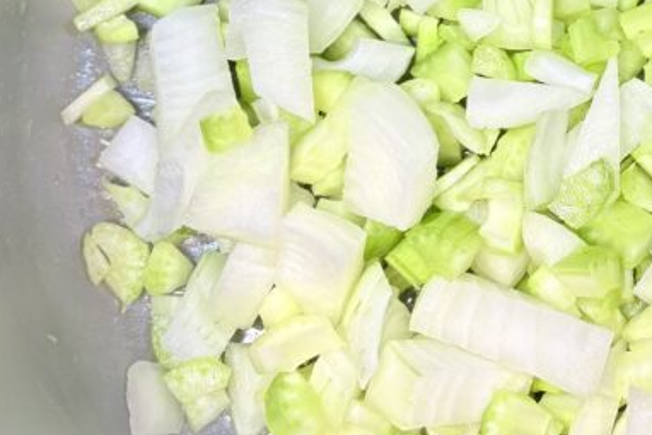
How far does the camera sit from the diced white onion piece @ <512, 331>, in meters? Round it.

0.43

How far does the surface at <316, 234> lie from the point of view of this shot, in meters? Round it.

0.44

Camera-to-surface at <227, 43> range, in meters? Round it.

0.46

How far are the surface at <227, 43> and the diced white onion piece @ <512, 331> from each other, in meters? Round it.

0.09

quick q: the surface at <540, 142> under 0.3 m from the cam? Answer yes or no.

no

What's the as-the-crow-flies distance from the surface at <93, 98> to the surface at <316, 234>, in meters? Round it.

0.06

